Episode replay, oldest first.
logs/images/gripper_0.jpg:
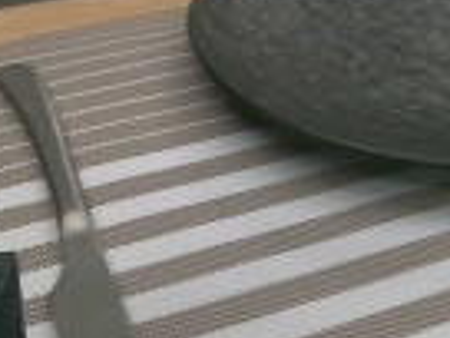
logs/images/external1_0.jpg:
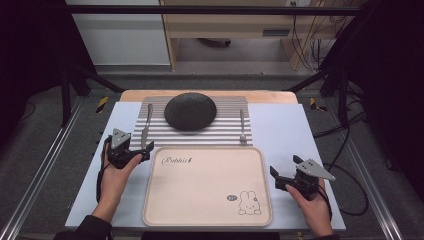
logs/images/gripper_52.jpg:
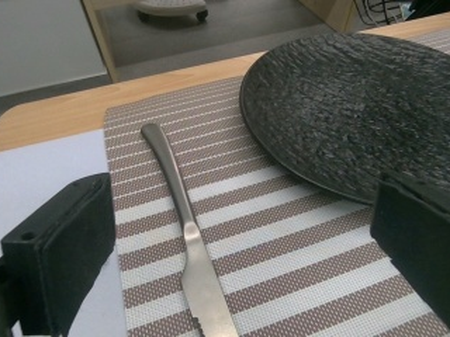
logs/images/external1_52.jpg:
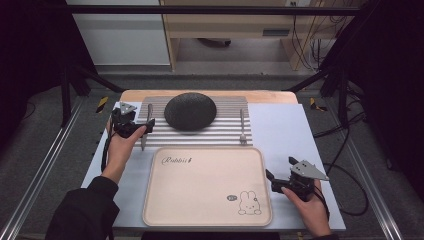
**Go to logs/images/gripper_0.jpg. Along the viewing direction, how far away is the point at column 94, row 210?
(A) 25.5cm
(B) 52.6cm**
(A)

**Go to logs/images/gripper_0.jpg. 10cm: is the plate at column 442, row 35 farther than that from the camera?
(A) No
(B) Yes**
(B)

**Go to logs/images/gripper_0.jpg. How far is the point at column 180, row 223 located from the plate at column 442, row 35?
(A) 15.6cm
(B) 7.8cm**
(A)

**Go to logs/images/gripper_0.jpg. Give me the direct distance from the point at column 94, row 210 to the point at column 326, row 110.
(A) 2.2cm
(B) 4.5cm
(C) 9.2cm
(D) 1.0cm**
(C)

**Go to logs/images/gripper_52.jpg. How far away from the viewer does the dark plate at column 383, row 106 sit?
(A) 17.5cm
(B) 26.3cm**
(B)

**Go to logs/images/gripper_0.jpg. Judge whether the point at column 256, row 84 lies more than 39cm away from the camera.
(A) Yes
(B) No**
(B)

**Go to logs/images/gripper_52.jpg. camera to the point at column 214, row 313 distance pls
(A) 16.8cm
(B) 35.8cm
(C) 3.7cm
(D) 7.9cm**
(A)

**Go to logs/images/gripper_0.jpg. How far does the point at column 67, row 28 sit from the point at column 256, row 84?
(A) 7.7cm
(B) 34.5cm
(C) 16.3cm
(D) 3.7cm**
(C)

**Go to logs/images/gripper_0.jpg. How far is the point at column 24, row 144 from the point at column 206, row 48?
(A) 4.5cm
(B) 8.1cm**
(B)

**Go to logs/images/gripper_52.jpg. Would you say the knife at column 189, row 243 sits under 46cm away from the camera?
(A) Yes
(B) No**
(A)

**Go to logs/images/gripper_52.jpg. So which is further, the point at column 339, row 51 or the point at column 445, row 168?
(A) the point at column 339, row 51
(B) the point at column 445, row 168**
(A)

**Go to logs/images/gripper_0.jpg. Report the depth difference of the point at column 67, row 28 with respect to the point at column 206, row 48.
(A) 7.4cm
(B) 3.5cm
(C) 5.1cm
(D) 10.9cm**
(D)

